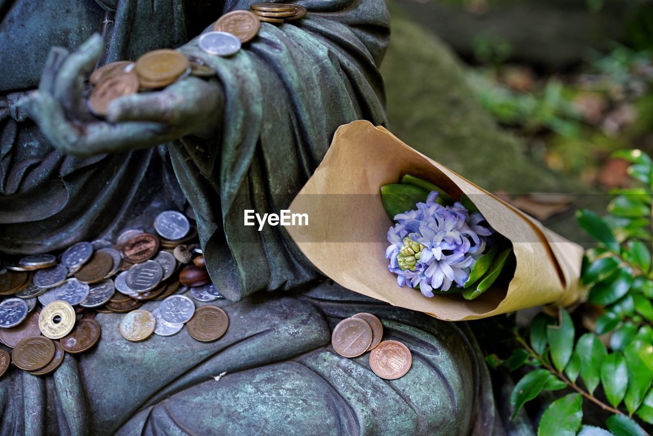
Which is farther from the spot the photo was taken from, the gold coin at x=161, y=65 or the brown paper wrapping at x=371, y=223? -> brown paper wrapping
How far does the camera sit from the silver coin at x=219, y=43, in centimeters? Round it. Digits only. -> 45
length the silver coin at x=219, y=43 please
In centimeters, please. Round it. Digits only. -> 2
